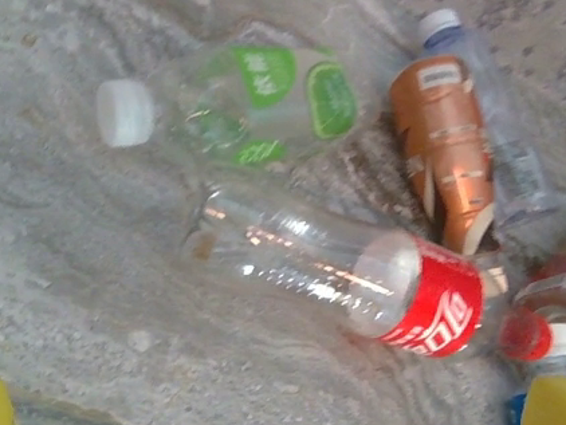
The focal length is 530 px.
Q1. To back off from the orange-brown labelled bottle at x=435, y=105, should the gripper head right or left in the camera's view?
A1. left

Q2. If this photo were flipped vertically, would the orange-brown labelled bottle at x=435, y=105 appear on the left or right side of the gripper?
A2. right

